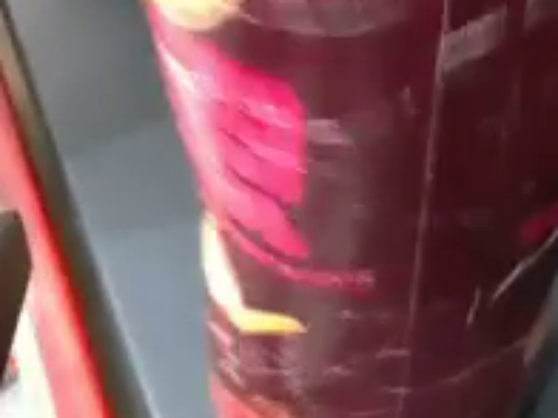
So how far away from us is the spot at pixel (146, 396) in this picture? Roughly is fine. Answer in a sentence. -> The spot at pixel (146, 396) lies at roughly 23 centimeters from the camera.
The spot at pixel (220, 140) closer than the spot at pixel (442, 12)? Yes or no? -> No
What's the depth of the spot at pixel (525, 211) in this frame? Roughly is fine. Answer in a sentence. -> The estimated depth of the spot at pixel (525, 211) from the camera is 11 centimeters.
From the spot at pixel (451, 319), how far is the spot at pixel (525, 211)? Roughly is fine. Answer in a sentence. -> The vector from the spot at pixel (451, 319) to the spot at pixel (525, 211) has a length of 2 centimeters.
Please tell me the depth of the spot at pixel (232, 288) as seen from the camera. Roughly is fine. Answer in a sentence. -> The depth of the spot at pixel (232, 288) is 14 centimeters.
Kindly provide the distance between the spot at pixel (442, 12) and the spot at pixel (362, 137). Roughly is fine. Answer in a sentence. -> The estimated distance from the spot at pixel (362, 137) to the spot at pixel (442, 12) is 2 centimeters.
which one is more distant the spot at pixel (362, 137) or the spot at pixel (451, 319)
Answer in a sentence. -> Out of the spot at pixel (362, 137) and the spot at pixel (451, 319), the one further from the camera is the spot at pixel (451, 319).
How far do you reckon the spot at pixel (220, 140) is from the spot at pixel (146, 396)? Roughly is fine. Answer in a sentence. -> Measured point to point, the spot at pixel (220, 140) and the spot at pixel (146, 396) are 13 centimeters apart.
